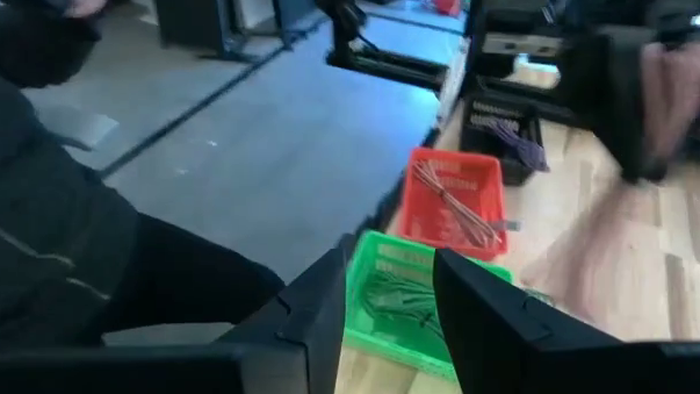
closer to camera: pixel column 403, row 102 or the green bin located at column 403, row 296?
Between pixel column 403, row 102 and the green bin located at column 403, row 296, the one closer to the camera is the green bin located at column 403, row 296.
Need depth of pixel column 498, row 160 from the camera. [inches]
Pixel column 498, row 160 has a depth from the camera of 19.1 inches.
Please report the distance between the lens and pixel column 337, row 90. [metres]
The depth of pixel column 337, row 90 is 2.288 metres.
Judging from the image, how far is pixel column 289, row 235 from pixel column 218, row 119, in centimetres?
A straight line from pixel column 289, row 235 to pixel column 218, row 119 would be 94.7 centimetres long.
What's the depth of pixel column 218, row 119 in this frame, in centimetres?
Measured from the camera, pixel column 218, row 119 is 208.5 centimetres away.
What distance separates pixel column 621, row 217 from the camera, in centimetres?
The depth of pixel column 621, row 217 is 48.6 centimetres.
